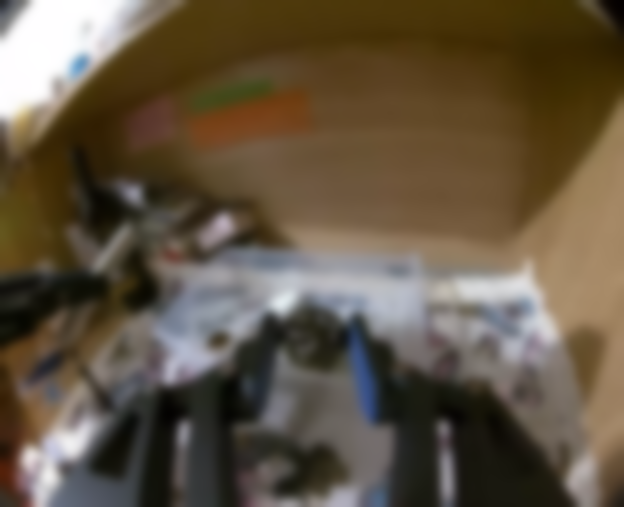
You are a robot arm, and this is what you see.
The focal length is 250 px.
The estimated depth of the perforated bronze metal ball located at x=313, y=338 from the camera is 10.1 centimetres.
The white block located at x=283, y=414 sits 17.4 centimetres from the camera.
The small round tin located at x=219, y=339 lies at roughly 24.6 centimetres from the camera.
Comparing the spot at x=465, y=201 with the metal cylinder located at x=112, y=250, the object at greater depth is the spot at x=465, y=201.
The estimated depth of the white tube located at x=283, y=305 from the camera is 30.3 centimetres.
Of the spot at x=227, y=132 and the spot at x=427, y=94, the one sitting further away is the spot at x=227, y=132.
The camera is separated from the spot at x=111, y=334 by 30.7 centimetres.
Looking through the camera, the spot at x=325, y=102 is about 28.9 centimetres away.
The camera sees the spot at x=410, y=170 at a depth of 31.1 centimetres.
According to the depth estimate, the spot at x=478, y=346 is 22.4 centimetres from the camera.
